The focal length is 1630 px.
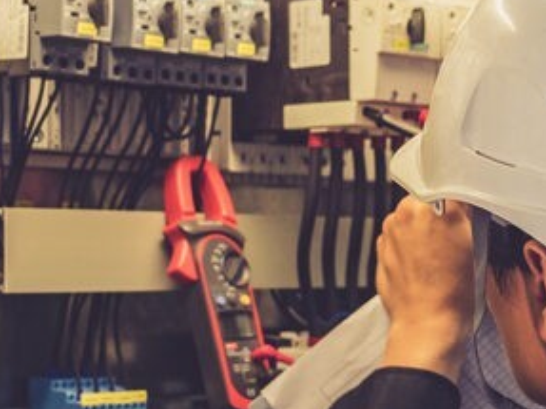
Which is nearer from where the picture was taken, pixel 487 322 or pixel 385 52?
pixel 487 322

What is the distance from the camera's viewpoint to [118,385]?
2.86 meters

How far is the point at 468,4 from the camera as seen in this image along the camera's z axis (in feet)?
9.82

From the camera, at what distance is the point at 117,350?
121 inches

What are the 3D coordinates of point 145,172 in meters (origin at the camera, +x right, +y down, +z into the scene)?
(-0.23, -0.06, 3.03)

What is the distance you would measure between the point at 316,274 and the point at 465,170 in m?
1.67

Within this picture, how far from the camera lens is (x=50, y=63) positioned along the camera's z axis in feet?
8.58

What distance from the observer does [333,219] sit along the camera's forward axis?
10.1 ft

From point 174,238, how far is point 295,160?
0.50 meters

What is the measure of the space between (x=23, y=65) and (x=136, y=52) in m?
0.19

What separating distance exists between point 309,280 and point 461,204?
1446 mm

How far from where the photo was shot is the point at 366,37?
9.37 ft

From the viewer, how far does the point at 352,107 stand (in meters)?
2.87

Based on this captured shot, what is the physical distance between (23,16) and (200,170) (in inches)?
18.8

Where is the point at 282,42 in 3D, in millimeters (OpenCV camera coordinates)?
(18, -298, 3009)

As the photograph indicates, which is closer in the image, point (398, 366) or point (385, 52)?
point (398, 366)

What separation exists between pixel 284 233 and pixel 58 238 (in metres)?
0.52

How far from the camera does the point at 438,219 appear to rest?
63.9 inches

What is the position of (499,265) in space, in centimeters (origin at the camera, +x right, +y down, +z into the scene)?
(21, 6, 152)

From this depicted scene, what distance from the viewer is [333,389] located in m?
1.84
